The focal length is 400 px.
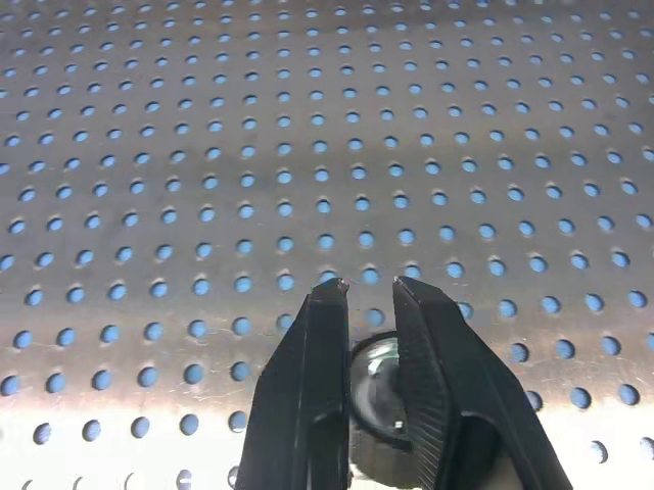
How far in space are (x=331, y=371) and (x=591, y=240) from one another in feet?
0.540

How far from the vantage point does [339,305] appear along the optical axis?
0.260ft

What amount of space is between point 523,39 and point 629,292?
6.48 inches

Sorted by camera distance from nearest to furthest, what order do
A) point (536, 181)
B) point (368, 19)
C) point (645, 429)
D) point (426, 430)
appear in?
point (426, 430)
point (645, 429)
point (536, 181)
point (368, 19)

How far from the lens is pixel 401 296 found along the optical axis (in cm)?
9.1

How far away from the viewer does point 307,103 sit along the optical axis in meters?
0.219

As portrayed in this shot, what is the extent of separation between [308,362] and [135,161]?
6.92 inches

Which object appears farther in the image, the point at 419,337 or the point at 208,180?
the point at 208,180

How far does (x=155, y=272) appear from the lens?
6.89 inches

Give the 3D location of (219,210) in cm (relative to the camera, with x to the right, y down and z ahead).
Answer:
(-4.7, -1.5, 18.9)

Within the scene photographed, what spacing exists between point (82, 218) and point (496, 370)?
0.619 ft

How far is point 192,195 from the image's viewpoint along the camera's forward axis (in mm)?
193

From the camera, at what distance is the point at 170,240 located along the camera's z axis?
0.597 feet

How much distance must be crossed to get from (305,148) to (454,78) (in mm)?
97

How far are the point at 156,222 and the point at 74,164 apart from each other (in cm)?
6.1

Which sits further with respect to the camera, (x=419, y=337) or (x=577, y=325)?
(x=577, y=325)

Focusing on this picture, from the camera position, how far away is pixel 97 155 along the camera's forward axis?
0.672 feet

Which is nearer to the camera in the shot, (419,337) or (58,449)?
(419,337)

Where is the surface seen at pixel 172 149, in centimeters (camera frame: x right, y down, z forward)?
(-7.6, -4.8, 20.6)

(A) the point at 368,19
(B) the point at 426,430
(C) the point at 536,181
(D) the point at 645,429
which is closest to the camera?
(B) the point at 426,430

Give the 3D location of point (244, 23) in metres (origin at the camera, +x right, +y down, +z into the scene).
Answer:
(-0.047, -0.136, 0.248)

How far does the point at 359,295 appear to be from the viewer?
0.170m

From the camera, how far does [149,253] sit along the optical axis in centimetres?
17.9
